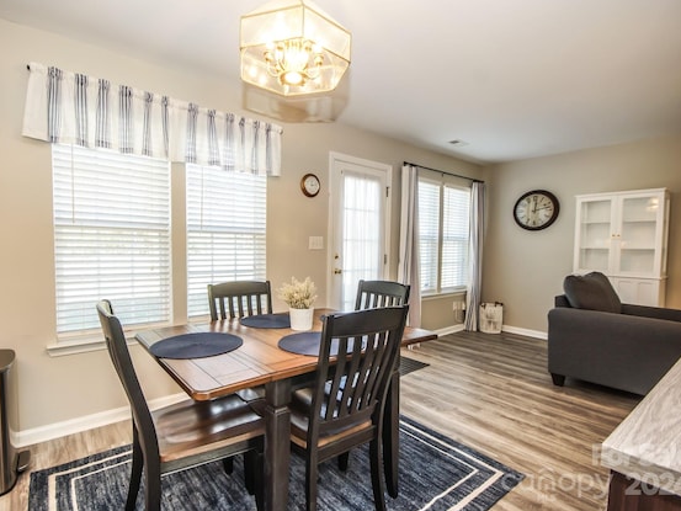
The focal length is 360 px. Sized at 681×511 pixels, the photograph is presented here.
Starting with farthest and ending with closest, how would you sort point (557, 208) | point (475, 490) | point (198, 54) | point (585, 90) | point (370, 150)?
point (557, 208)
point (370, 150)
point (585, 90)
point (198, 54)
point (475, 490)

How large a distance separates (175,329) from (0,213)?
4.05 ft

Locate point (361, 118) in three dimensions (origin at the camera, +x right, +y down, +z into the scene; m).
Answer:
(0.20, -1.36, 3.59)

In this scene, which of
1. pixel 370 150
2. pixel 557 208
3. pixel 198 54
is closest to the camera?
pixel 198 54

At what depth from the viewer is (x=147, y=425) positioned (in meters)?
1.28

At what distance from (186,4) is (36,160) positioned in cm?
128

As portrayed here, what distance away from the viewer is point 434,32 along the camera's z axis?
214 centimetres

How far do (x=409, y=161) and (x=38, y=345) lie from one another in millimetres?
3977

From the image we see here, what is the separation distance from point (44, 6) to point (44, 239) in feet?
4.23

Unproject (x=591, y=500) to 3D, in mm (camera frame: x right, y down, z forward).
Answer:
(1245, 1220, 1861)

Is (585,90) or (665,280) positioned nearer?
(585,90)

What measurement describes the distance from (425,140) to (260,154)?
7.33 feet

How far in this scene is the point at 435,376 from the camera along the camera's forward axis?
11.5ft

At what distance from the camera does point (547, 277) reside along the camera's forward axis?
5024 millimetres

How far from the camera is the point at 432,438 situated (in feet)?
7.81

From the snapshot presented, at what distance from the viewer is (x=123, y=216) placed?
2394 millimetres

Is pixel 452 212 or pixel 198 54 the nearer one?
pixel 198 54

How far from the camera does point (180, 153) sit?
8.44 ft

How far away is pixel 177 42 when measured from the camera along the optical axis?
2222mm

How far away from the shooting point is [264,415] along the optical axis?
1.45m

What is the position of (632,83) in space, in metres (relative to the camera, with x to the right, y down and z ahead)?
(2.19, -1.30, 2.80)

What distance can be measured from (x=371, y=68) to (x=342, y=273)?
6.54 feet
